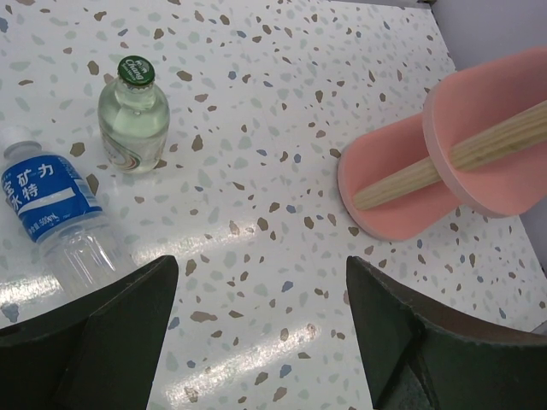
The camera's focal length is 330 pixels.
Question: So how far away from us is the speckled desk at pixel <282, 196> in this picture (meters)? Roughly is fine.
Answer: About 0.47 m

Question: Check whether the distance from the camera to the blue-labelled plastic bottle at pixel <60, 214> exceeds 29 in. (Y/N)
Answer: N

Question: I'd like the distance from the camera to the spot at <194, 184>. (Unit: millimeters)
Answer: About 427 mm

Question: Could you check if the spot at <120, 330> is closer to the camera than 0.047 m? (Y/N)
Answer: N

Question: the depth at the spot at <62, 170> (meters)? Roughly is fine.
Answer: About 0.32 m

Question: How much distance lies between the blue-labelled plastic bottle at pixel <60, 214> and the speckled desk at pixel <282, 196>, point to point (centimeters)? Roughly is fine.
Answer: About 27 cm

